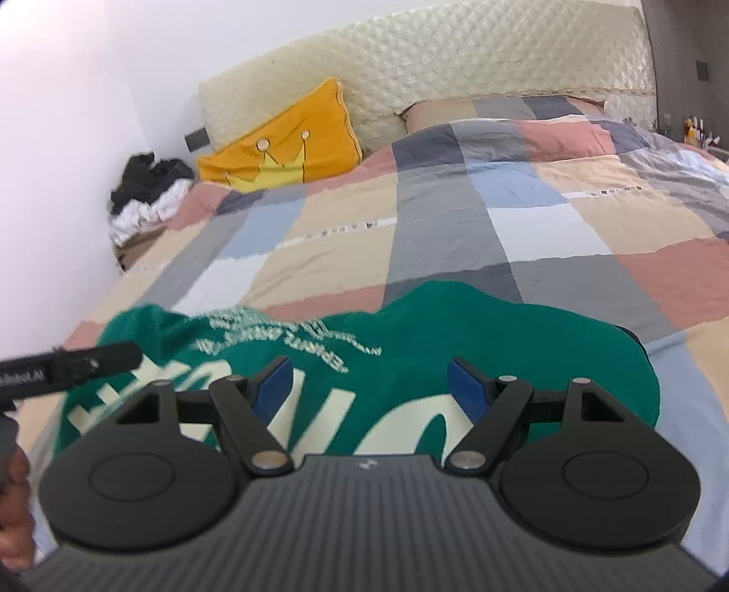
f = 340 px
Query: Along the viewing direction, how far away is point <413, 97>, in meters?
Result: around 1.014 m
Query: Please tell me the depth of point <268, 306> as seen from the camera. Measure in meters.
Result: around 0.480 m
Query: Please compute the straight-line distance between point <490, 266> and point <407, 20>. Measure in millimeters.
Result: around 980 mm
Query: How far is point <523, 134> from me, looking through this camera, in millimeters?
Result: around 705 mm
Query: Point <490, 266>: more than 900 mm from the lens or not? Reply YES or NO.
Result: NO
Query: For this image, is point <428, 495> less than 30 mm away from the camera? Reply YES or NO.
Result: NO
